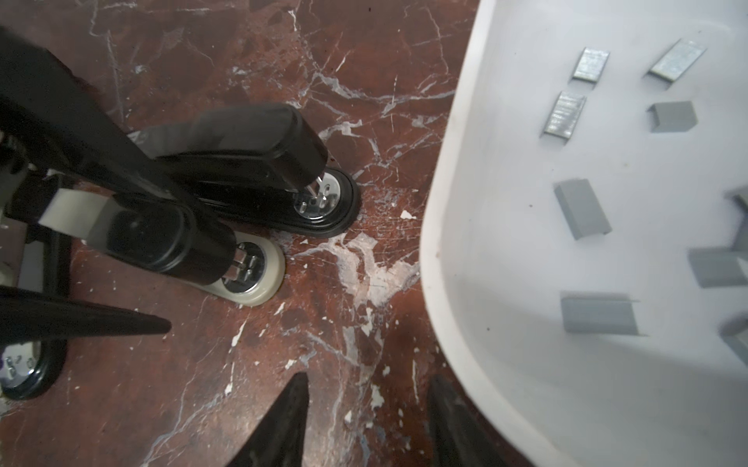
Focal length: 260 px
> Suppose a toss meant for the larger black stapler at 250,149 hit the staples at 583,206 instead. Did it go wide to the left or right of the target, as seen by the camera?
right
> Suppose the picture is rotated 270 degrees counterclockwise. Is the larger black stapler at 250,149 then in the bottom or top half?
top
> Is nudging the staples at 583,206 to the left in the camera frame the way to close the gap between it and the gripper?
yes
